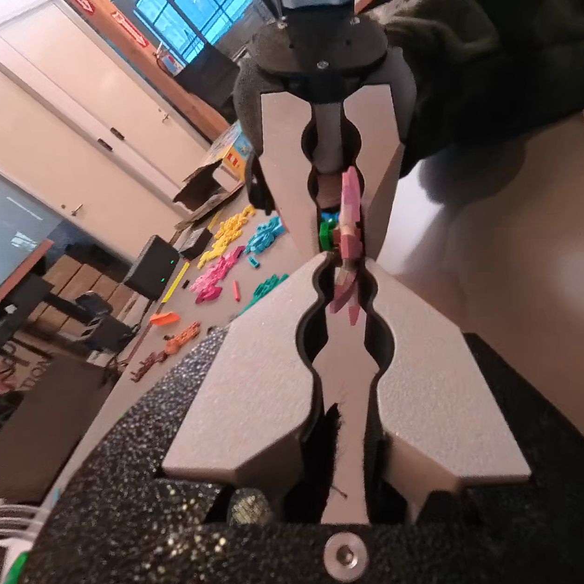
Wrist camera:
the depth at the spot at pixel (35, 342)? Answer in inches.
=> It's roughly 151.0 inches from the lens.
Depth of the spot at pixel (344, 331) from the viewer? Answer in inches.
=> Approximately 10.4 inches.
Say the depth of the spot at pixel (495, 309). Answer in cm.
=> Somewhere near 18.4 centimeters.
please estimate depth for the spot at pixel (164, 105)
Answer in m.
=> The camera is 5.278 meters from the spot at pixel (164, 105).
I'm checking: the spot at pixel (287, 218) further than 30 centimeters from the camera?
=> No
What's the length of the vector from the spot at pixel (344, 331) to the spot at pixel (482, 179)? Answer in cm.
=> Around 14.8 centimeters, point to point.
